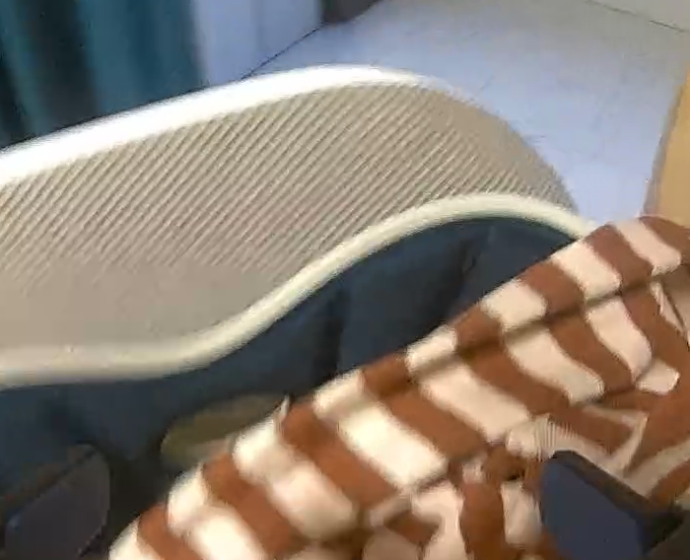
Operator: Next, the distance between pixel <354, 59> and pixel <384, 435>. I need it in meters. Just the number.
Robot: 1.790
Operator: I want to know how far pixel <511, 172> is from the camera. I need it in meters. Just the number.
Robot: 0.369
Operator: Which is nearest the camera out of pixel <628, 296> and pixel <354, 59>?
Robot: pixel <628, 296>
